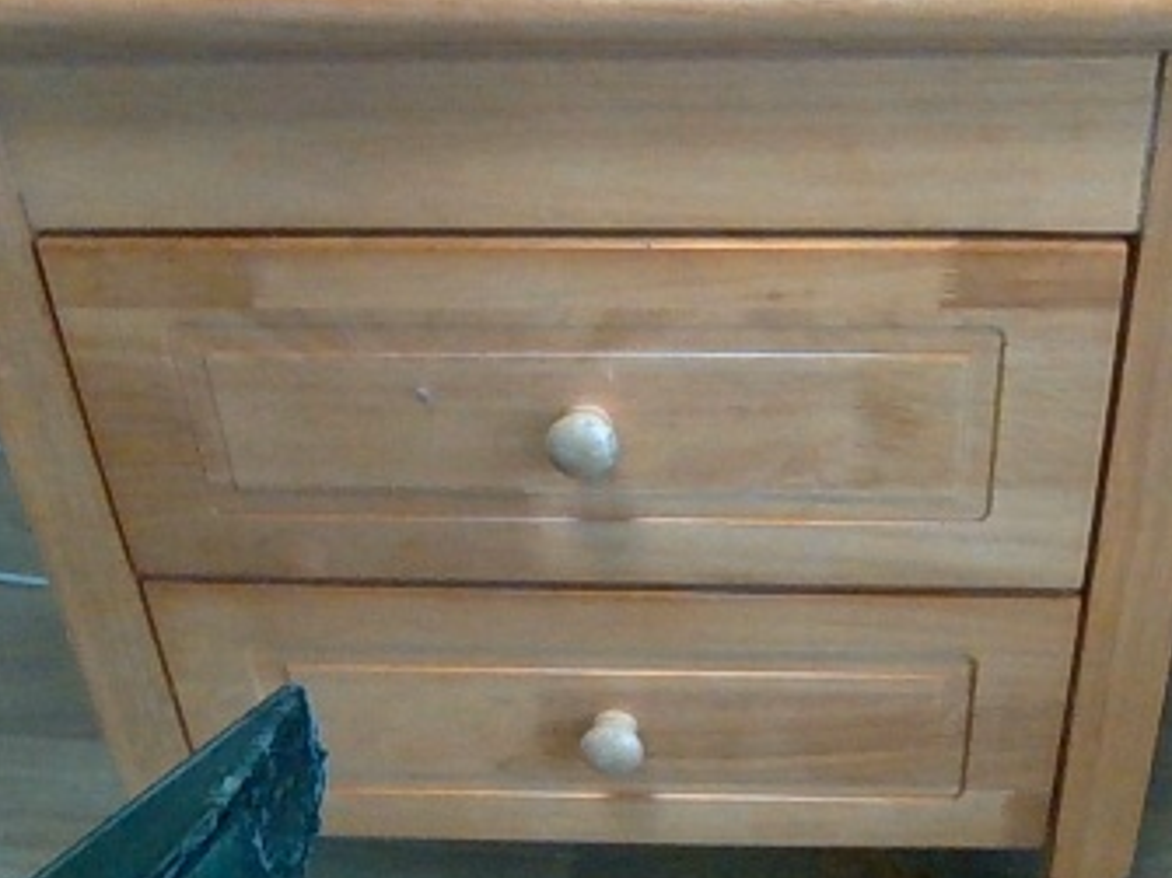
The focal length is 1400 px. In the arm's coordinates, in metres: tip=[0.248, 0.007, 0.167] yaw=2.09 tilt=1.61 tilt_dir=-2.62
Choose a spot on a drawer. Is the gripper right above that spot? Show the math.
Drawer: pixel (823, 411)
Where the gripper would land: below the picture
Error right in the picture ≈ 0.010 m
Error up in the picture ≈ 0.358 m
Picture right, in the arm's axes = (cos(yaw), sin(yaw)) = (cos(2.09), sin(2.09)) = (-0.496, 0.868)
Picture up, in the arm's axes = (-sin(yaw), cos(yaw)) = (-0.868, -0.496)
Move = error right × picture right + error up × picture up = 0.010 × (-0.496, 0.868) + 0.358 × (-0.868, -0.496) = (-0.316, -0.169) m
Goal = tip + move = (0.248, 0.007) + (-0.316, -0.169) = (-0.068, -0.162) m
Length of the move = √((-0.316)² + (-0.169)²) = 0.358 m
Lined up (within 0.02 m)? 0.358 ≥ 0.02, so no
